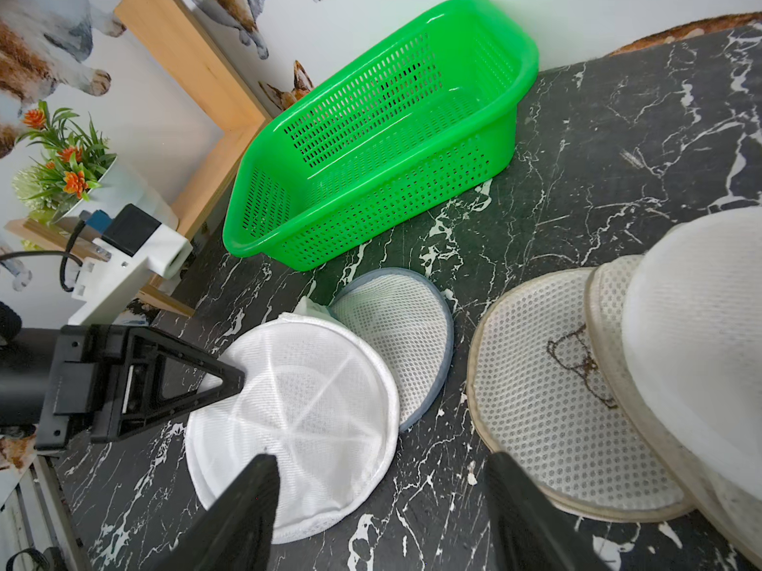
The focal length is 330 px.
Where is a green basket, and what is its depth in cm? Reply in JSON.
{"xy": [401, 132], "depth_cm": 50.0}
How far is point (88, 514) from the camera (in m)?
0.413
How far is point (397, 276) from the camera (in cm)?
35.6
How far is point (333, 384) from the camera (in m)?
0.261
